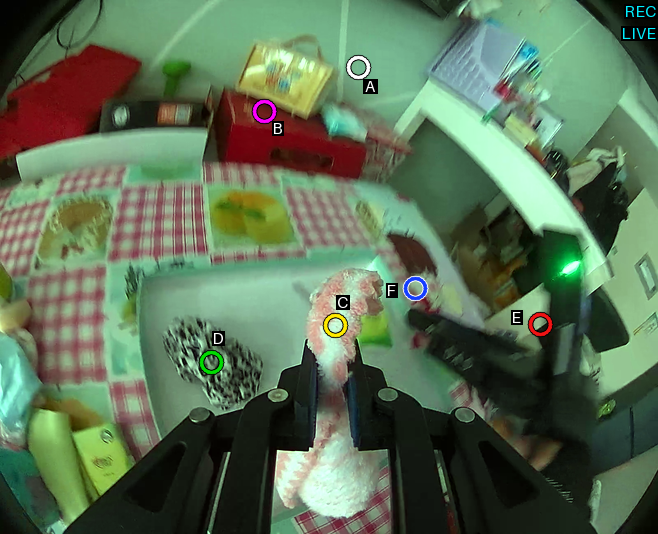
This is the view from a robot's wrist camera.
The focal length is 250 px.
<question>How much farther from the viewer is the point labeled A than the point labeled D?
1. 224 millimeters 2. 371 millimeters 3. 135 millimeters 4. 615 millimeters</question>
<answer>2.</answer>
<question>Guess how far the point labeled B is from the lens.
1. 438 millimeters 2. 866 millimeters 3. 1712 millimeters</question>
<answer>1.</answer>
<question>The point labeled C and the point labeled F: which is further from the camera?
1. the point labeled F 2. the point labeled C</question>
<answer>1.</answer>
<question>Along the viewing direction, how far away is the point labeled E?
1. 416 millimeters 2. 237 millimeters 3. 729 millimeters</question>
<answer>1.</answer>
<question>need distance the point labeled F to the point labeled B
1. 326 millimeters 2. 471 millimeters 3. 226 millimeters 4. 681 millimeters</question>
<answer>2.</answer>
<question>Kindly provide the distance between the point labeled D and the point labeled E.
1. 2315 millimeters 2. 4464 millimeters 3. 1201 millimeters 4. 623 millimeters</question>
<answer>4.</answer>
